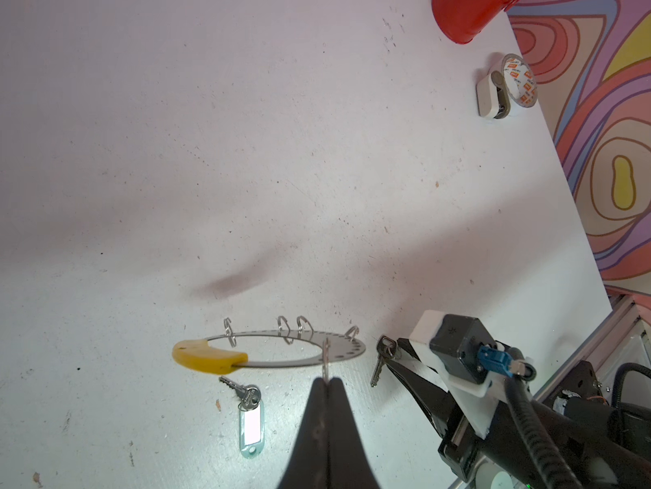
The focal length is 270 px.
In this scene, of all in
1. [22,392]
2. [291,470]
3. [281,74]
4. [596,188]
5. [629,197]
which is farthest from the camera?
[596,188]

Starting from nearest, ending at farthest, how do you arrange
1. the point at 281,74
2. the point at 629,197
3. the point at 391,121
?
the point at 281,74 → the point at 391,121 → the point at 629,197

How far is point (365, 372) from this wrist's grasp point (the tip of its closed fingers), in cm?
23.0

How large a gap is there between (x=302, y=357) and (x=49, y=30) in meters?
0.355

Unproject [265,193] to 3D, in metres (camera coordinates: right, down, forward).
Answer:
(-0.063, -0.050, 0.286)

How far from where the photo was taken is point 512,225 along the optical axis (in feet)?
1.416

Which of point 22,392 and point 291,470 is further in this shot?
point 22,392

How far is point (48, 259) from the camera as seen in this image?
0.214m

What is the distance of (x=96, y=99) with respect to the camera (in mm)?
239

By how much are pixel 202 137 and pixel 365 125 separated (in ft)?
0.641

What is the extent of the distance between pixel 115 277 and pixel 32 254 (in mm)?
57

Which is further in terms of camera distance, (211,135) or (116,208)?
(211,135)

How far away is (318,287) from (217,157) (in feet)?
0.532

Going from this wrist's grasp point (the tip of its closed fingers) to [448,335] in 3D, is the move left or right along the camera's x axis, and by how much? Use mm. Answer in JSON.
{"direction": "right", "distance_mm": 84}

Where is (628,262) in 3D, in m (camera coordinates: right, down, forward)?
(0.590, 0.033, 0.531)

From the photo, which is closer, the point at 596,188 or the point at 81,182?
the point at 81,182

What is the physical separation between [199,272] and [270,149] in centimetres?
14.0

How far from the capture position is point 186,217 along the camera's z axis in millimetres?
255

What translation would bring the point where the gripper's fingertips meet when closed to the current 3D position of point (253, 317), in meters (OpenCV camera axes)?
(-0.070, 0.017, 0.172)

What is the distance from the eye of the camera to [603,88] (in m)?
0.484

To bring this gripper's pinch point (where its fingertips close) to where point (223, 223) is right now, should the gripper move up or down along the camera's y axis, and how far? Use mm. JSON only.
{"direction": "up", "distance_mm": 69}

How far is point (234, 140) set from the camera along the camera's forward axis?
28.1cm

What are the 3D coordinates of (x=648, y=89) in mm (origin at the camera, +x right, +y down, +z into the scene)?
(528, -237, 440)

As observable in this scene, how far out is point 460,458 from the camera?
0.209 metres

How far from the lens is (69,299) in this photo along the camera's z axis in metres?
0.216

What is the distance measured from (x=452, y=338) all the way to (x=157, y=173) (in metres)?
0.276

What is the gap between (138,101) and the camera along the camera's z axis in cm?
25.2
